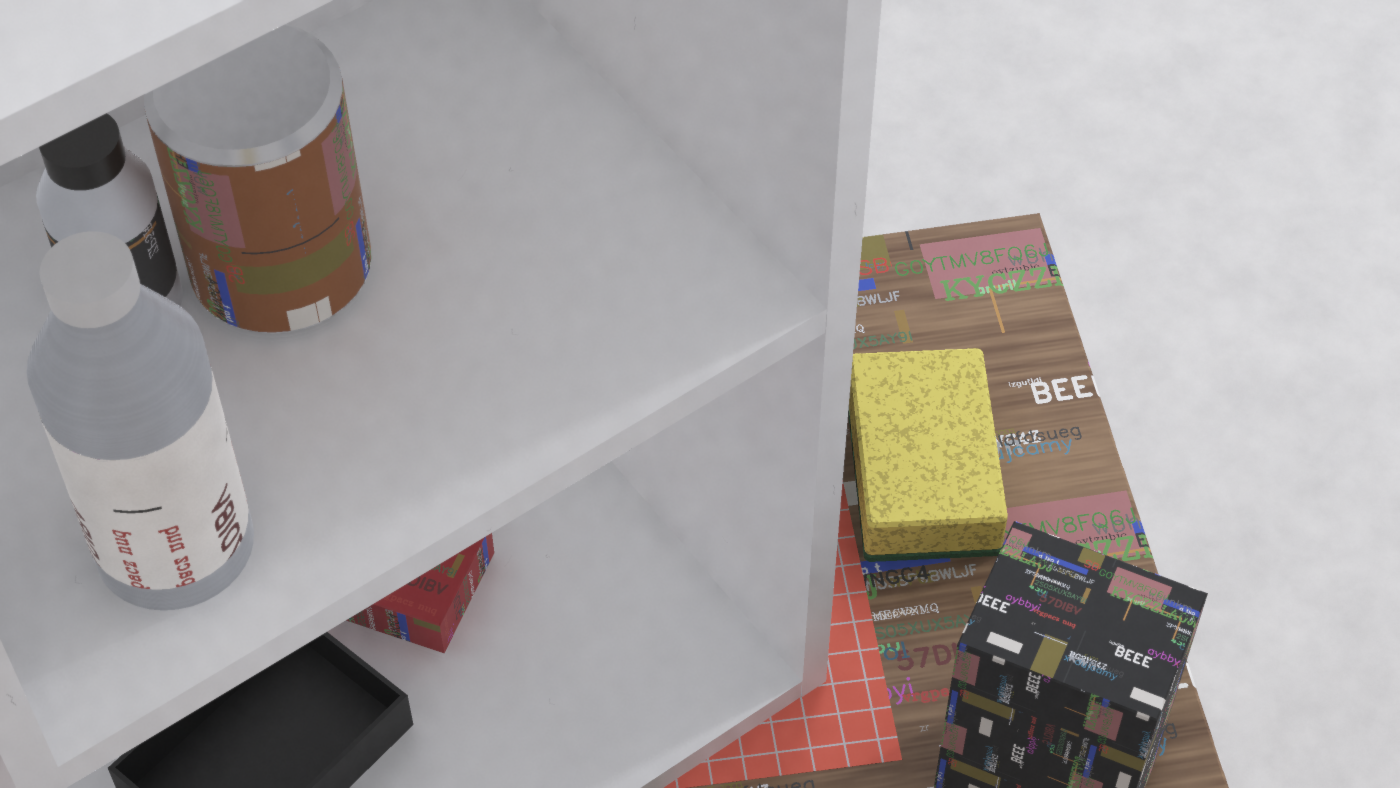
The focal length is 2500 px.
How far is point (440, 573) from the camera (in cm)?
126.0
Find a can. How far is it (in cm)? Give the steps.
Location: (264, 183)
Edges: (171, 209), (355, 160)
Span in pixels = √((355 - 171)² + (209 - 160)²) = 190 px
True span ≈ 7.2 cm
Depth = focal length · true span / span in pixels = 2500 · 7.2 / 190 = 94.7 cm
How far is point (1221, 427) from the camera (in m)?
2.46
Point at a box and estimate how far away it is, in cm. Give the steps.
Location: (1065, 670)
Edges: (957, 648), (1168, 715)
Span in pixels = √((1168 - 957)² + (715 - 648)²) = 221 px
True span ≈ 9.5 cm
Depth = focal length · true span / span in pixels = 2500 · 9.5 / 221 = 107.5 cm
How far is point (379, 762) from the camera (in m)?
1.23
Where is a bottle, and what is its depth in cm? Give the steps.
Location: (137, 429)
Edges: (52, 449), (217, 390)
Span in pixels = √((217 - 52)² + (449 - 390)²) = 175 px
True span ≈ 5.9 cm
Depth = focal length · true span / span in pixels = 2500 · 5.9 / 175 = 84.3 cm
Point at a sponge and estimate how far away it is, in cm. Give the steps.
Location: (925, 456)
Edges: (915, 351), (938, 558)
Span in pixels = √((938 - 915)² + (558 - 351)²) = 208 px
True span ≈ 11.7 cm
Depth = focal length · true span / span in pixels = 2500 · 11.7 / 208 = 140.6 cm
